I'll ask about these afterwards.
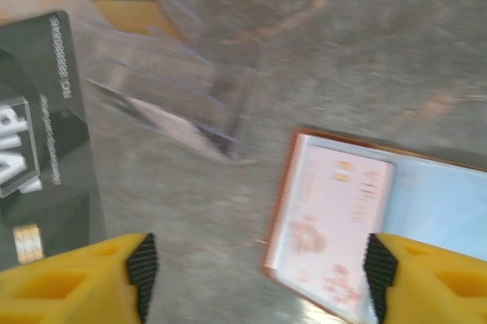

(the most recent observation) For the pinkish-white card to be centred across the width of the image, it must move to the left.
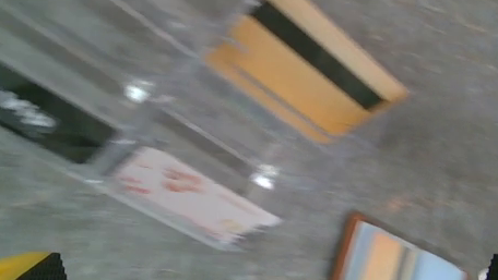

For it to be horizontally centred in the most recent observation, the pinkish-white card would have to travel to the right.
